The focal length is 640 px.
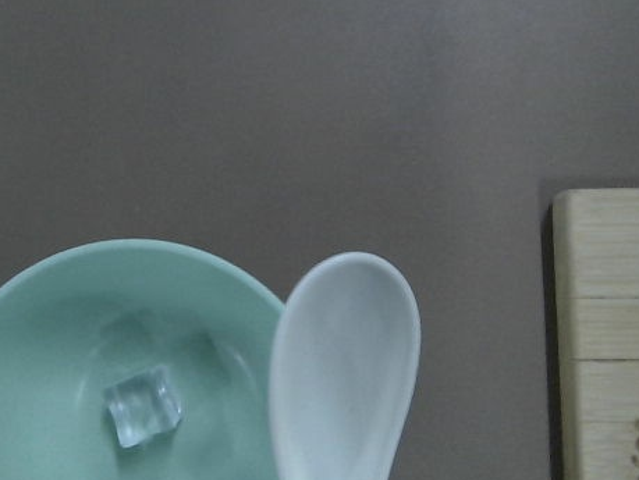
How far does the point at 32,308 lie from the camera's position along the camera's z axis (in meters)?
0.22

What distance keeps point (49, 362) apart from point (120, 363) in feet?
0.09

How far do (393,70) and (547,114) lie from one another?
64mm

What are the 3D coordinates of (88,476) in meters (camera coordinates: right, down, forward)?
(-0.089, 0.092, 0.242)

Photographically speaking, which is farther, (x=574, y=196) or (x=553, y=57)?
(x=553, y=57)

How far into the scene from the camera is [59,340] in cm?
23.5

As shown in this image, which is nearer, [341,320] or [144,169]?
[341,320]

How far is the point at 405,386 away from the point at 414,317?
31 mm

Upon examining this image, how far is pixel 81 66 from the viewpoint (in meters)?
0.27

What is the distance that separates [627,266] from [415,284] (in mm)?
77

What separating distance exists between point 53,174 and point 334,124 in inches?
4.70

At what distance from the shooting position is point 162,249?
20.3 centimetres

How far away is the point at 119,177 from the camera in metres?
0.27

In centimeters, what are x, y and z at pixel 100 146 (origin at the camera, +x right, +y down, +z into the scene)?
(-9.2, -3.9, 26.6)

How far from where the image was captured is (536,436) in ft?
0.83

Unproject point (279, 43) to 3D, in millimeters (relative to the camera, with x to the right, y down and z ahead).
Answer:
(-17, -82, 270)

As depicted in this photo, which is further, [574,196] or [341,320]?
[574,196]

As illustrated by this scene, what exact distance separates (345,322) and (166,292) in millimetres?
88

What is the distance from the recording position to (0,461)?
0.729 ft

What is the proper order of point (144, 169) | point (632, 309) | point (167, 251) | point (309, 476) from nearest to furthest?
point (309, 476)
point (167, 251)
point (632, 309)
point (144, 169)

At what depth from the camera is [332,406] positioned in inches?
6.29

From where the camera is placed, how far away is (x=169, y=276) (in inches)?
8.55

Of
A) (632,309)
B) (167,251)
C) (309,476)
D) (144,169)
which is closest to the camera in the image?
(309,476)
